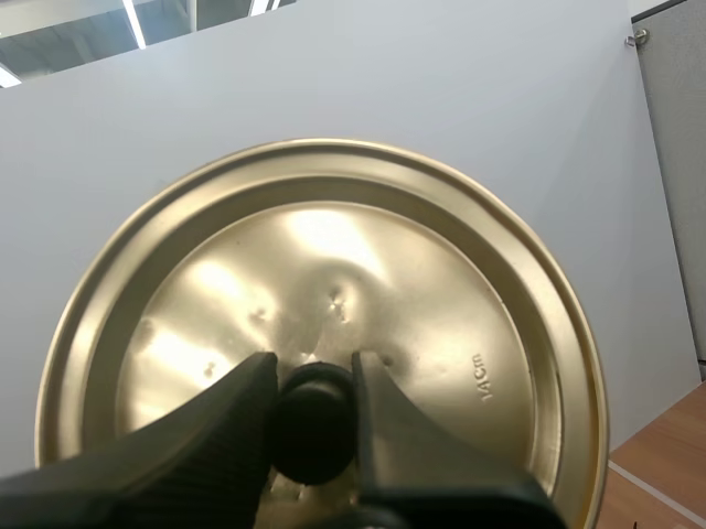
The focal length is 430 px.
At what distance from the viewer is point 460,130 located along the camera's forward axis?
54.8 cm

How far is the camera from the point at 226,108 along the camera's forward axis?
44.6cm

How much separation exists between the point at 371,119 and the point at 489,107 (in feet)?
0.557

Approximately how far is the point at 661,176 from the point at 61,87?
0.825 meters

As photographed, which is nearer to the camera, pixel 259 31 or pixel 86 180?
pixel 86 180

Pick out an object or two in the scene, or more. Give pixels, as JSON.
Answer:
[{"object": "gold lid", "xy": [441, 298]}]

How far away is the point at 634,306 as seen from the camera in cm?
70.2

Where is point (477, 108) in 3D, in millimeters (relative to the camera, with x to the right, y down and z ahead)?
(150, -201, 554)

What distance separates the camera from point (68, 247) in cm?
41.1

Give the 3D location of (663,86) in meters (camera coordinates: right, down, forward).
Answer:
(0.457, -0.268, 0.641)

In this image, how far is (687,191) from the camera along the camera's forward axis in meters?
0.672

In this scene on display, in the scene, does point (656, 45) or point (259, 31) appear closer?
point (259, 31)

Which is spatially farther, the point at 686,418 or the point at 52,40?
the point at 686,418

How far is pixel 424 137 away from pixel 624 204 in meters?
0.368

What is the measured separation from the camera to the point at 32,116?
15.28 inches

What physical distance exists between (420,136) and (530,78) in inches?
7.42

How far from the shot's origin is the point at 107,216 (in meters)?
0.418

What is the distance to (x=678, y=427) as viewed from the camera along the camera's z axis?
719 mm
